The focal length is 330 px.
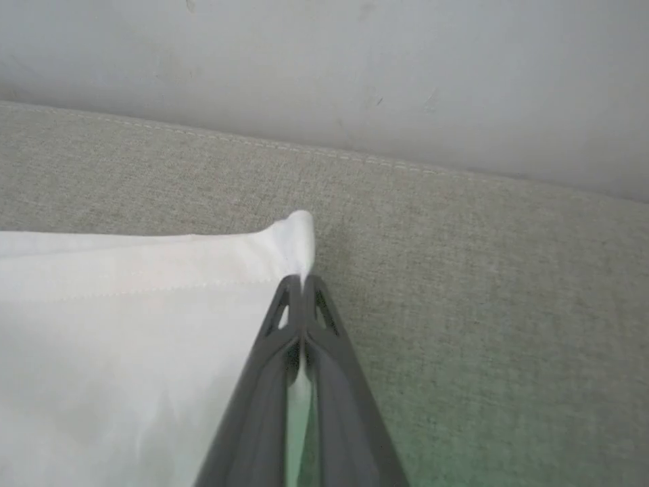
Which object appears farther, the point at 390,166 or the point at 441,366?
the point at 390,166

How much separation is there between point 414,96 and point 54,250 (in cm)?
21.8

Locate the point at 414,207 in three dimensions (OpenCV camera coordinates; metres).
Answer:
(0.038, -0.015, 0.145)

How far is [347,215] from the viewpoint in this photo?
142mm

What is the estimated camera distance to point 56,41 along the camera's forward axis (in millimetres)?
243

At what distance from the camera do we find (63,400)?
0.106 metres

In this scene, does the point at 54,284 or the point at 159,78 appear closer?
the point at 54,284

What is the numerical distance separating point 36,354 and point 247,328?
78 mm

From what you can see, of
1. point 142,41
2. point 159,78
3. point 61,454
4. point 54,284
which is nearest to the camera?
point 61,454

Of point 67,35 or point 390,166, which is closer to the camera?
point 390,166

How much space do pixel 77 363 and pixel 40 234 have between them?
0.065m

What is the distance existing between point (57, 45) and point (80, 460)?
0.306 meters

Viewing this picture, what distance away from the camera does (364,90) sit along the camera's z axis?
0.225 metres

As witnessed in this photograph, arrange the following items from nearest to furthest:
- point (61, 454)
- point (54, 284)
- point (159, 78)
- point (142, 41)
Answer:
point (61, 454) → point (54, 284) → point (142, 41) → point (159, 78)

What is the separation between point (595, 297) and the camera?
0.412 ft

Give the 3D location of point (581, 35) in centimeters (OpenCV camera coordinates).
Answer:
(12.4, -10.0, 16.1)

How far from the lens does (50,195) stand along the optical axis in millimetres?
149

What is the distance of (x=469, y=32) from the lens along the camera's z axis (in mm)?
174

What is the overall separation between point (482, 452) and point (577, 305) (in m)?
0.064

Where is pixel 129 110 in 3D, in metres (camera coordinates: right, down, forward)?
(-0.184, -0.125, 0.300)

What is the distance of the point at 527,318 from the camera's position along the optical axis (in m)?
0.121

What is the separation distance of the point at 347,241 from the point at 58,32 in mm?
285

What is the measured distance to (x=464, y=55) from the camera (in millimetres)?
186
